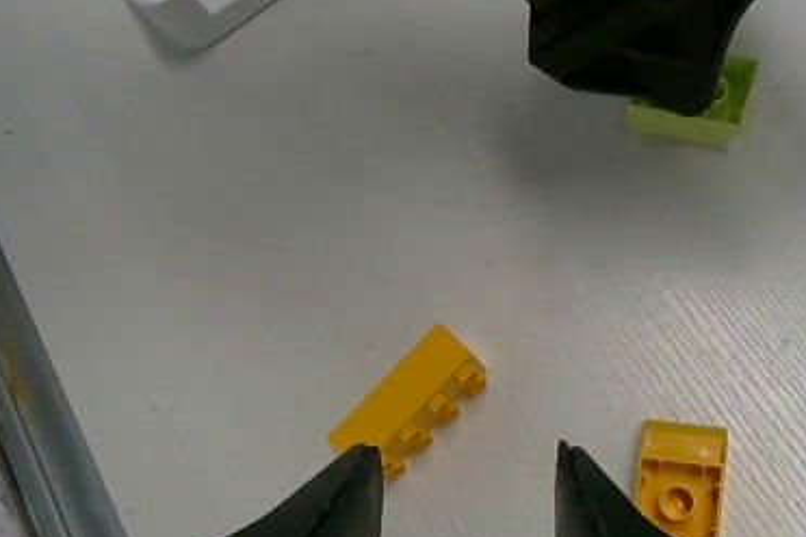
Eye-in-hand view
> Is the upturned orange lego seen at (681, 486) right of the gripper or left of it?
Right, no doubt.
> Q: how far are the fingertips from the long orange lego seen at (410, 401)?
7.1 in.
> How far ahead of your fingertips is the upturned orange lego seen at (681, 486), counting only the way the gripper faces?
It's 3.3 in.
